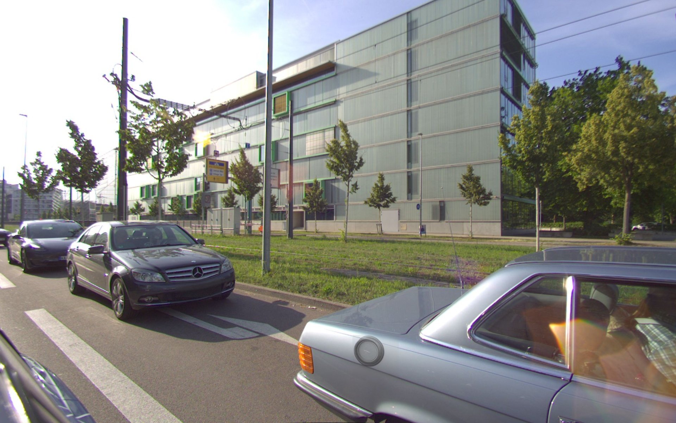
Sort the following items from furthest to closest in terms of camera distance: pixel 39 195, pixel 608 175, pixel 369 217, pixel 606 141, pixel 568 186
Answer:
pixel 369 217 → pixel 568 186 → pixel 39 195 → pixel 608 175 → pixel 606 141

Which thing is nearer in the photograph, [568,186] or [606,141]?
[606,141]

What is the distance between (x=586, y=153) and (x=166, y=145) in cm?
2575

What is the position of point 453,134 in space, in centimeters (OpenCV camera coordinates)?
(1319, -800, 3838)

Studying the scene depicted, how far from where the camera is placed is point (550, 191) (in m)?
34.3

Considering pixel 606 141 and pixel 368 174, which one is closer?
pixel 606 141

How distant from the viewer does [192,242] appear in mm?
6850

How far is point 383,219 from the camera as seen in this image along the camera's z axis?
43.8 meters

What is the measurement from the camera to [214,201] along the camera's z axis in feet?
233

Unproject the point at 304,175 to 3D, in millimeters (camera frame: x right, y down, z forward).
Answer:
(-4261, -5189, 53495)

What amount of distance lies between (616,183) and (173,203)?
69.2 meters

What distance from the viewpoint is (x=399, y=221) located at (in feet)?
139

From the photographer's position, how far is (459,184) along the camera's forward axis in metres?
31.1

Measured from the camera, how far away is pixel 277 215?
6425cm

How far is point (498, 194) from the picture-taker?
115ft

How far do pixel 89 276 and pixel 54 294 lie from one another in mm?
1712

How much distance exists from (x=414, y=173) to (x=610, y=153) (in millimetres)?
20387

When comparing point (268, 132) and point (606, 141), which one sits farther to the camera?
point (606, 141)

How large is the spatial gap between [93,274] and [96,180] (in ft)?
54.9

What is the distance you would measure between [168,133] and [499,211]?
31.8 metres

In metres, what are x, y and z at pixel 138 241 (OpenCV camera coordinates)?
(-4.29, 0.68, 7.77)

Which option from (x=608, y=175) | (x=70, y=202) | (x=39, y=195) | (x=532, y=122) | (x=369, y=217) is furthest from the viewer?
(x=70, y=202)

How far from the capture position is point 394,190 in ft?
141
